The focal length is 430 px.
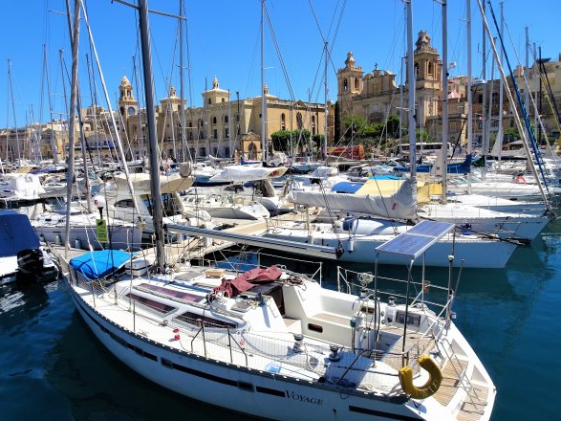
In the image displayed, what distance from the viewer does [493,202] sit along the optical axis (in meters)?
23.7

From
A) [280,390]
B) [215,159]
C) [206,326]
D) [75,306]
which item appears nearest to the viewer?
[280,390]

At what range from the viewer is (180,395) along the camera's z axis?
8782 mm

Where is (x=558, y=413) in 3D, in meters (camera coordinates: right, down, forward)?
(5.39, 3.94, 8.45)

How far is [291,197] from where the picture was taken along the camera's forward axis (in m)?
20.3

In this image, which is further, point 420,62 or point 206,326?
point 420,62

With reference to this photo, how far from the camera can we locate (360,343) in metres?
8.54

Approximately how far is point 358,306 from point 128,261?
6.82 m

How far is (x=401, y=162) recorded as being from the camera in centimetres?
4406

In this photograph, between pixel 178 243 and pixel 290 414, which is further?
pixel 178 243

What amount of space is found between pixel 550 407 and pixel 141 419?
8.09m

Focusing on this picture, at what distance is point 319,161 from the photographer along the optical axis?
47.2 meters

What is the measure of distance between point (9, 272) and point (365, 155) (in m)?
41.0

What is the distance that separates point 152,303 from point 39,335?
14.7 ft

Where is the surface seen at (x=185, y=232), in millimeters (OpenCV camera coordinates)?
(-2464, 560, 11230)

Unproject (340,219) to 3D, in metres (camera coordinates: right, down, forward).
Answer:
(2.81, 0.42, 20.23)

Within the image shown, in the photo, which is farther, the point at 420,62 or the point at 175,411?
the point at 420,62

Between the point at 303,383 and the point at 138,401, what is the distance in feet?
13.1

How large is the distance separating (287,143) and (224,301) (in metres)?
61.5

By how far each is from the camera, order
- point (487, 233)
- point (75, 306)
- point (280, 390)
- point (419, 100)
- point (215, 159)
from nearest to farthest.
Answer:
point (280, 390) < point (75, 306) < point (487, 233) < point (215, 159) < point (419, 100)

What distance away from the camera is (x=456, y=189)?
91.2ft

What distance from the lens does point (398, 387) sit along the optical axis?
6850 millimetres

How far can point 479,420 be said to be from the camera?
678 centimetres
